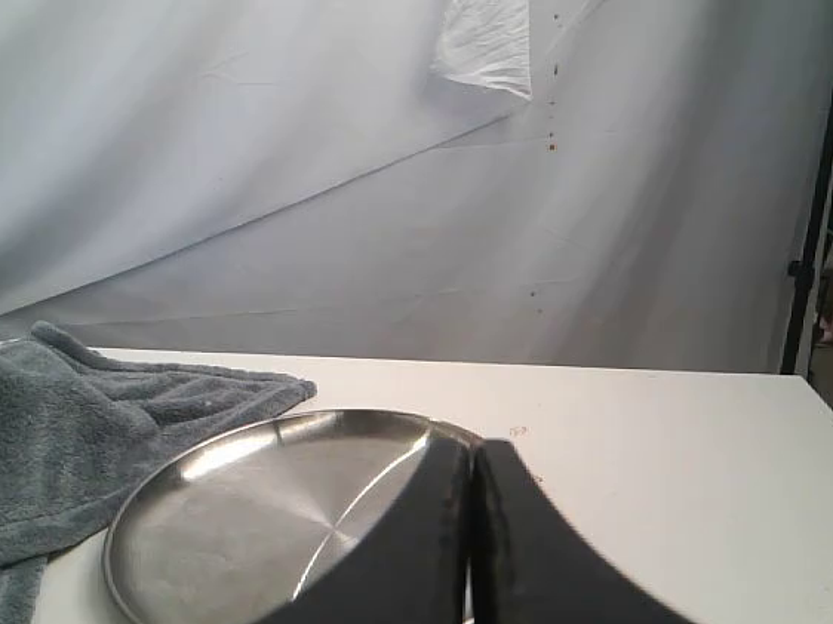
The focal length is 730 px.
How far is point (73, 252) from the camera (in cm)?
118.1
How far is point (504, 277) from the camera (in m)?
1.225
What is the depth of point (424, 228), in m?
1.191
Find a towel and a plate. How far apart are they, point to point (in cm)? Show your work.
Towel: at (85, 423), depth ≈ 48.0 cm
Plate: at (227, 534), depth ≈ 45.9 cm
Offset across the image ≈ 11.9 cm
Depth offset = 48.0 - 45.9 = 2.1 cm
Straight-line distance = √(offset across the image² + depth offset²) = √(11.9² + 2.1²) = 12.1 cm
